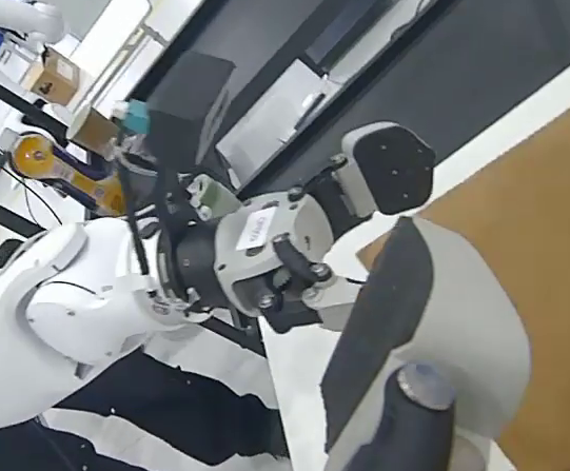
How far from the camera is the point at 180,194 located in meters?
0.307

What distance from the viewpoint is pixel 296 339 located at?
57.2 centimetres

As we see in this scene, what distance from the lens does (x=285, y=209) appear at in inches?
12.06

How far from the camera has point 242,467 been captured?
1178 mm

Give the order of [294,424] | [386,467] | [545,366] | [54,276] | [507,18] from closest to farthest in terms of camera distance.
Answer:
[386,467] < [545,366] < [54,276] < [294,424] < [507,18]

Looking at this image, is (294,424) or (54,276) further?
(294,424)

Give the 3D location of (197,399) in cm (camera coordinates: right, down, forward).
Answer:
(-17.3, 33.8, 104.0)

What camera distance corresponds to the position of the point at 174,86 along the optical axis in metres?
0.258

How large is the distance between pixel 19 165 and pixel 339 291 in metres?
0.522

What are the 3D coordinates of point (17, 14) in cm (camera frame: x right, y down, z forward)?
(-70.6, -58.8, 122.5)

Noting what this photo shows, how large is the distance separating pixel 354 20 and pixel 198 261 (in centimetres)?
148.5

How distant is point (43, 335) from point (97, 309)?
5.8 cm

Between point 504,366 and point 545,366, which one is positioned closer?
point 504,366

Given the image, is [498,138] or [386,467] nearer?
[386,467]

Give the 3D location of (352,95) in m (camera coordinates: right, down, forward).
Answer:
(0.129, -0.258, 1.012)

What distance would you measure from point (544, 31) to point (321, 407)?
634 mm

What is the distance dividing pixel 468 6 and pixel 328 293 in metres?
0.839

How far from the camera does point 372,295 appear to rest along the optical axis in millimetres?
103

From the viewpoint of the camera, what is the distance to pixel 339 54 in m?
1.655

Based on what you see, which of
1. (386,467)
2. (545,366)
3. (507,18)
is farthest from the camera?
(507,18)

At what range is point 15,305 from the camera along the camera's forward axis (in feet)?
1.128

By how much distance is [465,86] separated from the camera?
847 mm

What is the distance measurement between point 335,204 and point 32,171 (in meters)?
0.465
